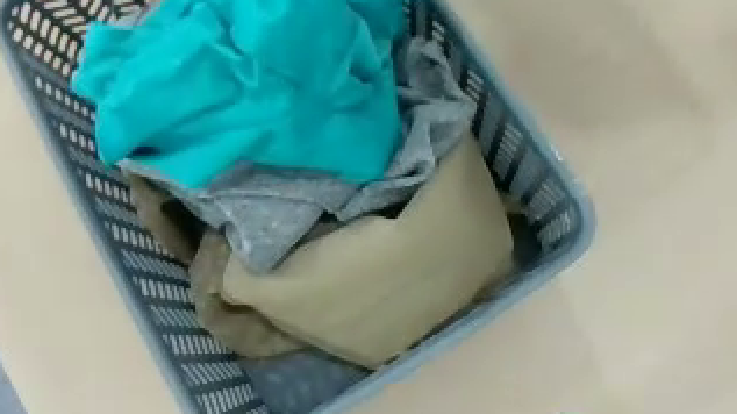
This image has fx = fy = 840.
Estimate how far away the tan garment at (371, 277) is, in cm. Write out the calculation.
Actual span ≈ 13.8 cm
Edge pixels: (278, 325), (504, 210)
Apparent span = sqrt((504 - 278)^2 + (325 - 210)^2) = 254 px
Depth = focal length * actual span / apparent span = 840 * 13.8 / 254 = 45.6 cm
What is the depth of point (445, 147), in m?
0.416
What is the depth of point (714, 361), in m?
0.463
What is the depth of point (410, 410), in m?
0.497
